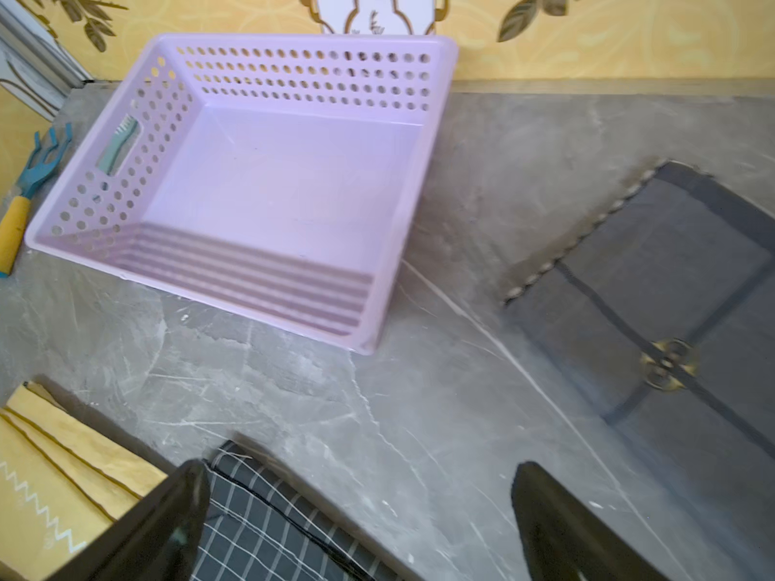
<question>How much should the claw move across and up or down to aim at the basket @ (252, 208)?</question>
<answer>11.0 centimetres left / 0.4 centimetres up</answer>
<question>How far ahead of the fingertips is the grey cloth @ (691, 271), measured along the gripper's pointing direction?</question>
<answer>17.2 centimetres</answer>
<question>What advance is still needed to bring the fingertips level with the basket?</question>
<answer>29.6 centimetres</answer>
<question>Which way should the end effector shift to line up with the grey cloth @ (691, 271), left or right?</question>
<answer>right</answer>
